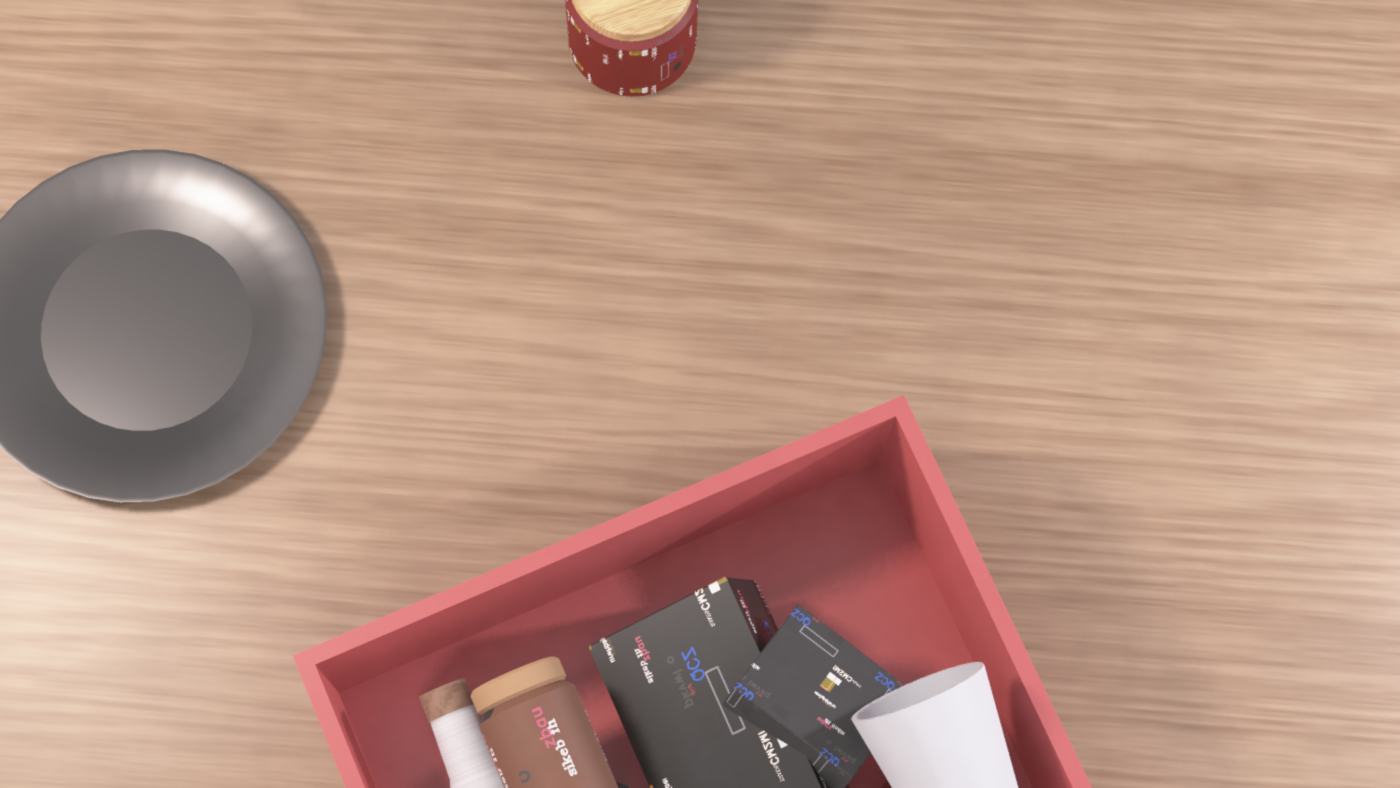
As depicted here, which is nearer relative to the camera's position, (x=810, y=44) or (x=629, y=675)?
(x=629, y=675)

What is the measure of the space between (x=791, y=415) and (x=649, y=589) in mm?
150

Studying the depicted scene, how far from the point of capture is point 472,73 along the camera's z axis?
1687mm

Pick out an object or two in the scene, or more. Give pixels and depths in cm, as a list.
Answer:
- plate [153,325]: 163.2 cm

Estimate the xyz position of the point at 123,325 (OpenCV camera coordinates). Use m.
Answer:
(-0.381, -0.045, 1.631)

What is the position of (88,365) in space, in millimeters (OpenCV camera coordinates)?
(-402, -19, 1624)

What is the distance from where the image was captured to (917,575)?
1.600m

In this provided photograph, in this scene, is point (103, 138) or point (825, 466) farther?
point (103, 138)

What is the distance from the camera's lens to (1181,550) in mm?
1611

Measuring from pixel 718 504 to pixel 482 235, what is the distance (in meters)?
0.269

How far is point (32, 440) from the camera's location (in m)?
1.599

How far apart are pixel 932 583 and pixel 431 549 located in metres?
0.325

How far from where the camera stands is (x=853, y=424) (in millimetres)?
1504

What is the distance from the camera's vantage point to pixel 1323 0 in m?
1.715

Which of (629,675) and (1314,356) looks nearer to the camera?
(629,675)

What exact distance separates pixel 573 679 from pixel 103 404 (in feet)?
1.175

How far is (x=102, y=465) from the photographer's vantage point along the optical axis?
1.597 m

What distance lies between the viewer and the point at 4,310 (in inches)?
63.95
